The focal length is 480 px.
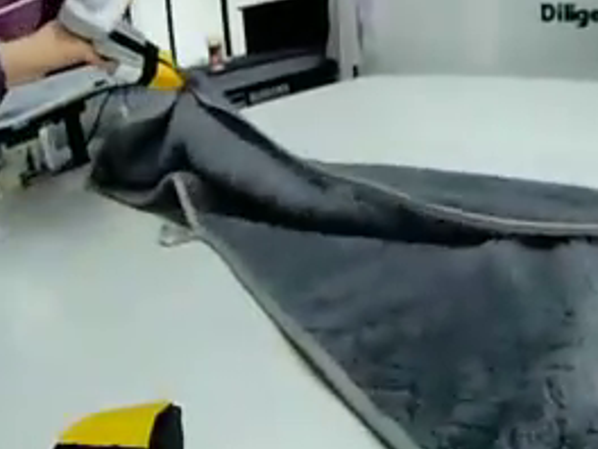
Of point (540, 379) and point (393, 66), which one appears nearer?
point (540, 379)

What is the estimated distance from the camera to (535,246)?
27.0 cm

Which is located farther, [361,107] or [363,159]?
[361,107]

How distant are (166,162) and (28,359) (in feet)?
0.896

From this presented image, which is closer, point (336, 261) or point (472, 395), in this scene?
point (472, 395)

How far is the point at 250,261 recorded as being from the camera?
1.091 ft

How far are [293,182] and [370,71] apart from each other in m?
2.748

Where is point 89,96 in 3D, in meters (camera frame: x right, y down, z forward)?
(-0.329, -0.184, 0.666)

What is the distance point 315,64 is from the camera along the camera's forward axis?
282.3 centimetres

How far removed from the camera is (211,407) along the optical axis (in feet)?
0.705

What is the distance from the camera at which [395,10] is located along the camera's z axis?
2700 mm

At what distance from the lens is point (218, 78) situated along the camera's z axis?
2404 mm

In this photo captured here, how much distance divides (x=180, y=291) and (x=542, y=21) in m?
2.706

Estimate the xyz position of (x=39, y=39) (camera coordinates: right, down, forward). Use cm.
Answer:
(-29.5, -18.8, 44.0)

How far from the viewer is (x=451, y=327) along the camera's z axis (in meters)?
0.224

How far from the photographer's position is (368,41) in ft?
9.209

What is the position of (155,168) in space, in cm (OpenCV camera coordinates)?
(-16.1, -5.8, 51.2)

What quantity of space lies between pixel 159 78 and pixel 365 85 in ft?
2.304

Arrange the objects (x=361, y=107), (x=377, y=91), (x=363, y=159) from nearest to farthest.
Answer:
(x=363, y=159), (x=361, y=107), (x=377, y=91)

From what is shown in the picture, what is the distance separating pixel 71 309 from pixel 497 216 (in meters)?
0.317

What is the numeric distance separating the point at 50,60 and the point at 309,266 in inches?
14.70

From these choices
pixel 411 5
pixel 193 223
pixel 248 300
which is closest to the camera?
pixel 248 300

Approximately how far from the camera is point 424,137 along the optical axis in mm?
593
